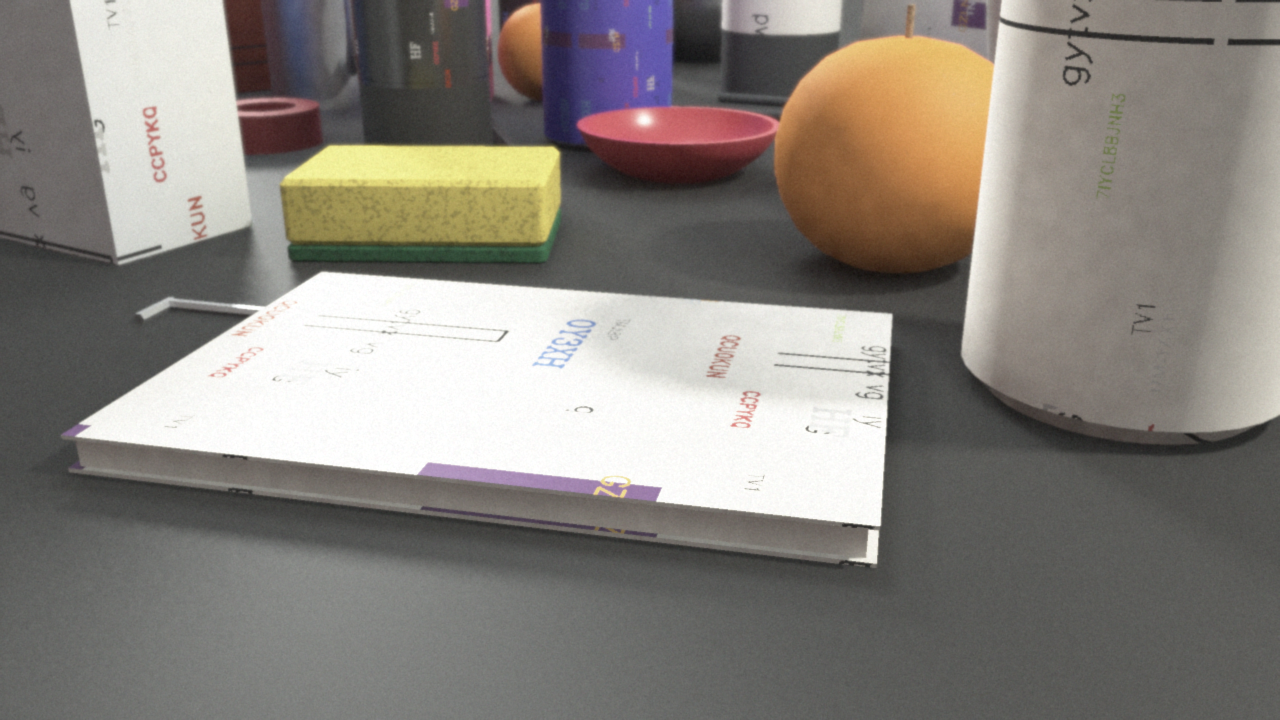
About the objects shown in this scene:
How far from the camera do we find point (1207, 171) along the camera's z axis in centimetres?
22.9

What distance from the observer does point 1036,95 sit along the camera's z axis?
0.807 feet

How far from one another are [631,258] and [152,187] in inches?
6.64

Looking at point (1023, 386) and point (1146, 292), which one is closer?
point (1146, 292)

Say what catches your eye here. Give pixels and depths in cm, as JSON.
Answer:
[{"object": "bowl", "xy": [678, 128], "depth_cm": 54.8}]

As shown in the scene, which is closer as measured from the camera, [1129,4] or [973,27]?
[1129,4]

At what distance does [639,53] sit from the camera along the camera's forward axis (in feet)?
1.78

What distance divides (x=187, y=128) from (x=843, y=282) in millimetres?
237

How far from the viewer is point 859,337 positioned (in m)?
0.30

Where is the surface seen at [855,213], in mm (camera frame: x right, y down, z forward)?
(66, -45, 346)

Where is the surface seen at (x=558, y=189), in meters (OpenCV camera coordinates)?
(-0.031, -0.065, 0.427)

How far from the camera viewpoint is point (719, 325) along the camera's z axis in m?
0.31

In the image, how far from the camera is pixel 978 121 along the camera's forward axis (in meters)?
0.34

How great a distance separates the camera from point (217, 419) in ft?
0.82

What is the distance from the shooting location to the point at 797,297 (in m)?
0.35

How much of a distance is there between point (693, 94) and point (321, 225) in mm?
397

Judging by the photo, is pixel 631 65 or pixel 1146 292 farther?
pixel 631 65

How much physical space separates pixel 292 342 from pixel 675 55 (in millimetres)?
623
